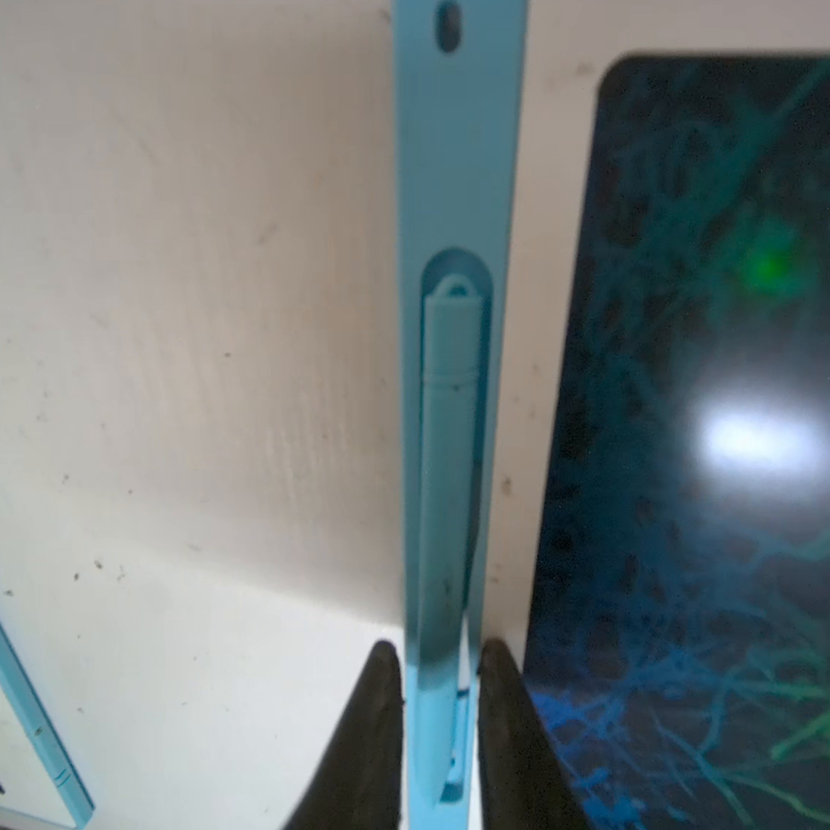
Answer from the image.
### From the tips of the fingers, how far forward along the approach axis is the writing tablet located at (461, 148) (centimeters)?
About 0.7 cm, forward only.

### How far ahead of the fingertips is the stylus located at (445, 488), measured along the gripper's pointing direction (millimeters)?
5 mm more.

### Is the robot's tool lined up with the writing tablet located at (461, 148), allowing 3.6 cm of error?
nope

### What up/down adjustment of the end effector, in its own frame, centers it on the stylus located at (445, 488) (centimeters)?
It's 3.7 cm up.

